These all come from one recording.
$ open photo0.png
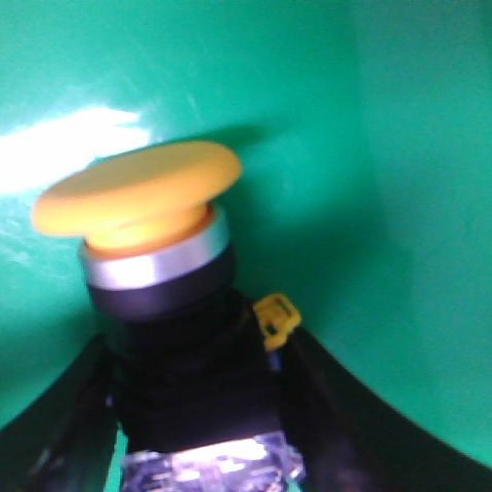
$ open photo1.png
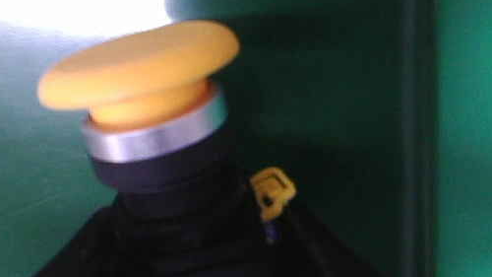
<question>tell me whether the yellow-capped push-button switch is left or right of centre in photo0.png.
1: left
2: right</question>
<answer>1</answer>
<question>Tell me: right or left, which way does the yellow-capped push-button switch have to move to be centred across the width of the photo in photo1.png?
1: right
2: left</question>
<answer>1</answer>
